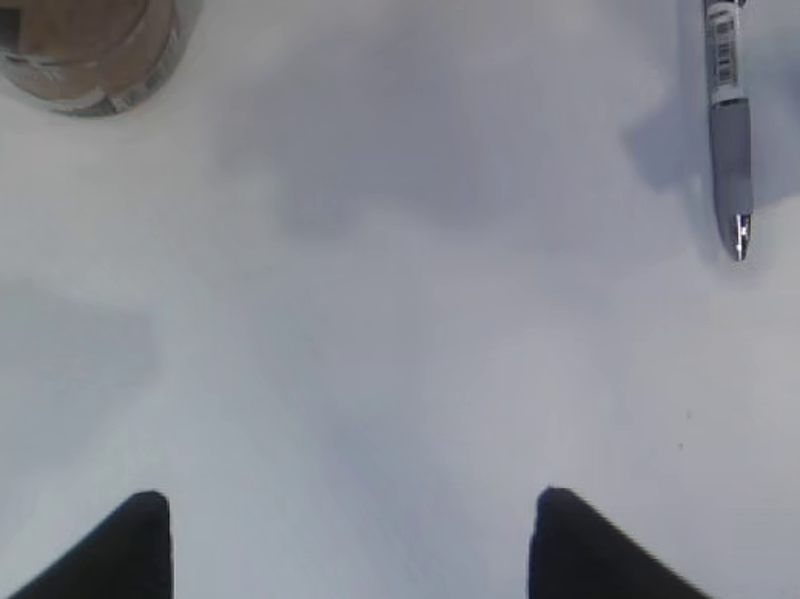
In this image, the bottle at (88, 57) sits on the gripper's left.
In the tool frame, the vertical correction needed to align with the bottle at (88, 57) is 7 centimetres up.
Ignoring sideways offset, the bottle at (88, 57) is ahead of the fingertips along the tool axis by 11 centimetres.
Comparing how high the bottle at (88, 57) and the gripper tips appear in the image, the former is higher.
